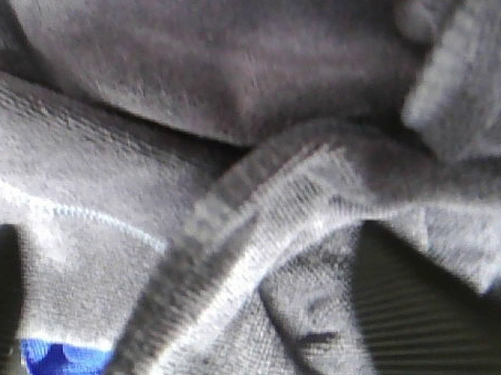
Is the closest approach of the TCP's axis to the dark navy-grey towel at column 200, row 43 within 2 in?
Yes.
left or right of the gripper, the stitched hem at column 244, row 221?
Right.
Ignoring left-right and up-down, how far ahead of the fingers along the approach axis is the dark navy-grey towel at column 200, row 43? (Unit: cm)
Roughly 4.2 cm.
